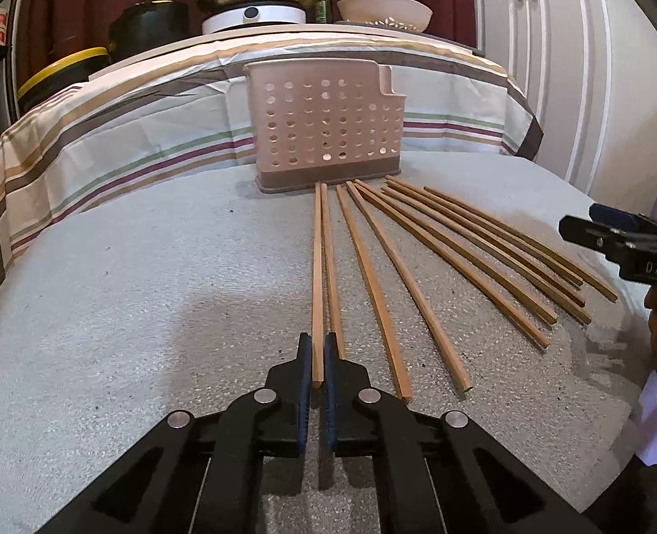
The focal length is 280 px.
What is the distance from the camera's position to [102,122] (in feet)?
1.066

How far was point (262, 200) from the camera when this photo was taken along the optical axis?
0.282 m

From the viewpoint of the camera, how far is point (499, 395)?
0.374 ft

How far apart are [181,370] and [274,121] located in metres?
0.243

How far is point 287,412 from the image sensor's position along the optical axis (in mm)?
68

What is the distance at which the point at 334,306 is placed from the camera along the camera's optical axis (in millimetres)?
162

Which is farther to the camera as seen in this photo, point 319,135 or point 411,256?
point 319,135

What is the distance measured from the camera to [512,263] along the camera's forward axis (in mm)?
192

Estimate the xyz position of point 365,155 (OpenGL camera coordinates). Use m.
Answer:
(0.044, 0.133, -0.312)

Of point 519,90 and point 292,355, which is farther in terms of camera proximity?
point 519,90

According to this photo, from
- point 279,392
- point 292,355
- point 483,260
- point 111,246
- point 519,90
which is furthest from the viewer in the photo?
point 519,90

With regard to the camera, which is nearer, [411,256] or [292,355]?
[292,355]

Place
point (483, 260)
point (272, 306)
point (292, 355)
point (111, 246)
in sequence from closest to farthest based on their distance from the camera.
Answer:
point (292, 355)
point (272, 306)
point (483, 260)
point (111, 246)

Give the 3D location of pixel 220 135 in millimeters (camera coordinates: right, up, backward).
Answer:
(-187, 232, -425)

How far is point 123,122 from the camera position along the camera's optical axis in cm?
34.4

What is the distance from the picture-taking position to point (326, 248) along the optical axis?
0.210 metres

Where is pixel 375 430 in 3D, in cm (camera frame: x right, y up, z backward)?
(1.3, -4.2, -6.3)

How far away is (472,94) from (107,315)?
2.334 ft

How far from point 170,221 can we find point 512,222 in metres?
0.365

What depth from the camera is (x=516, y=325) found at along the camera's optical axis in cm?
14.9

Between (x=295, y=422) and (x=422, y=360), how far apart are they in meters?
0.092

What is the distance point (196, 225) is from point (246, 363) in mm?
166

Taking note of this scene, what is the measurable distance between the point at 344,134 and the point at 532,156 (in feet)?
1.962
